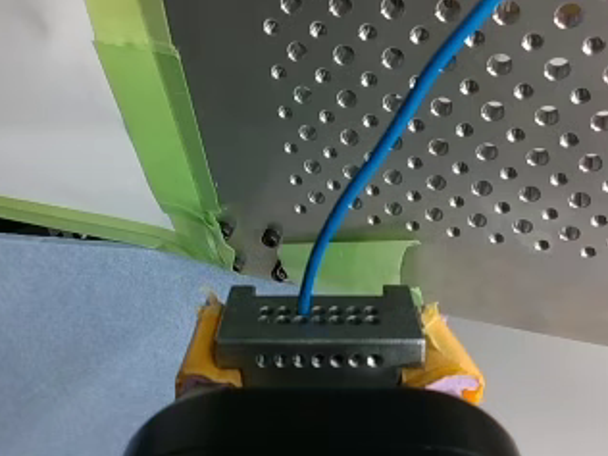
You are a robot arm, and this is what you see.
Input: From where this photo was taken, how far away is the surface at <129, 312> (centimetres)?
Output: 44.1 cm
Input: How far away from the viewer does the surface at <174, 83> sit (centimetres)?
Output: 28.0 cm
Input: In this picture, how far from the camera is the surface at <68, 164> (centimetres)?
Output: 35.7 cm
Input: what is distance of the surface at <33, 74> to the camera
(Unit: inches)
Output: 12.2 in
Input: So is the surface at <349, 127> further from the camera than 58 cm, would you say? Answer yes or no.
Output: no
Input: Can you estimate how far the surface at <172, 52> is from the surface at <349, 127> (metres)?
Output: 0.087 m
